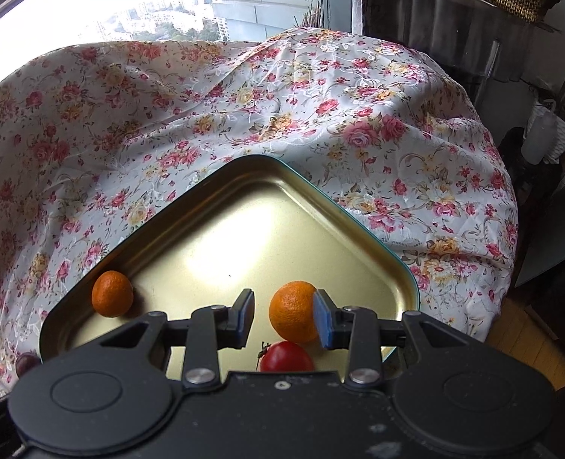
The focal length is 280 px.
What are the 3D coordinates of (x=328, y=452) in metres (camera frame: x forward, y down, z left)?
(0.036, 0.038, -0.008)

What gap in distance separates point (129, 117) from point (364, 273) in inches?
14.74

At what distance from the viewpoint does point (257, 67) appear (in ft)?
1.18

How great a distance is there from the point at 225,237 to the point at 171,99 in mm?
257

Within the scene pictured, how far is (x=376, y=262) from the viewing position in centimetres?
21.3

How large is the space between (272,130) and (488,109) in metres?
0.46

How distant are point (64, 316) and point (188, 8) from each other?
147.02 inches

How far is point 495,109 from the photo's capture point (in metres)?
0.43

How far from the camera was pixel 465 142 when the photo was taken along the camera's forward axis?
278 mm

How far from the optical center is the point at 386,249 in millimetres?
191

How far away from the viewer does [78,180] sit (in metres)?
0.30

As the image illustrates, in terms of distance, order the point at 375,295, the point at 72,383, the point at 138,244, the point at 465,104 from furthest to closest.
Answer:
the point at 465,104
the point at 138,244
the point at 375,295
the point at 72,383

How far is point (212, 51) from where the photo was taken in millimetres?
416

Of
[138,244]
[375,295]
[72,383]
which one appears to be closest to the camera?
[72,383]

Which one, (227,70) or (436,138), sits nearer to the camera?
(436,138)

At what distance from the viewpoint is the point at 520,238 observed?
61.7 cm

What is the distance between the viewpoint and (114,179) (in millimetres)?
328

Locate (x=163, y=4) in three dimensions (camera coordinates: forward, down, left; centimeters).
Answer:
(229.9, -264.9, 141.1)

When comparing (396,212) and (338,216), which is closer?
(338,216)

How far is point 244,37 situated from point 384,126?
3.48 meters

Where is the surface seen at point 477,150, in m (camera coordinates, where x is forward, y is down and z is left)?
(0.285, -0.100, -0.248)

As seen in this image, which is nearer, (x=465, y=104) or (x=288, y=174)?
(x=288, y=174)

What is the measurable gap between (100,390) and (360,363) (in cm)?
6.0
